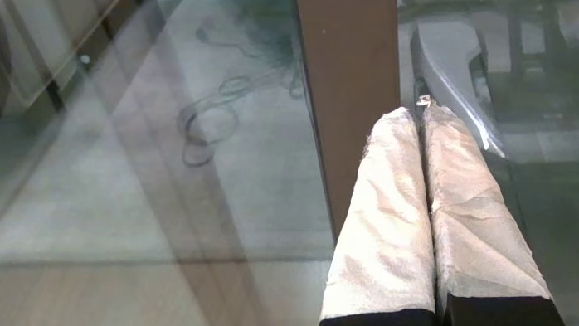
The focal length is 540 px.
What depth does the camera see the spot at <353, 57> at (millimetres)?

It's 420 millimeters away.

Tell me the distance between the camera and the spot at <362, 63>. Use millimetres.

The spot at <362, 63> sits about 423 millimeters away.

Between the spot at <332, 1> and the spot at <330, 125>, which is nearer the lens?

The spot at <332, 1> is closer to the camera.

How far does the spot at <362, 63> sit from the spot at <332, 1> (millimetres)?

Roughly 59 millimeters.

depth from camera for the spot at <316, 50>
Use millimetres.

Looks like 418 millimeters.

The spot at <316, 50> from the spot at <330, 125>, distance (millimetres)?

roughly 81 millimeters

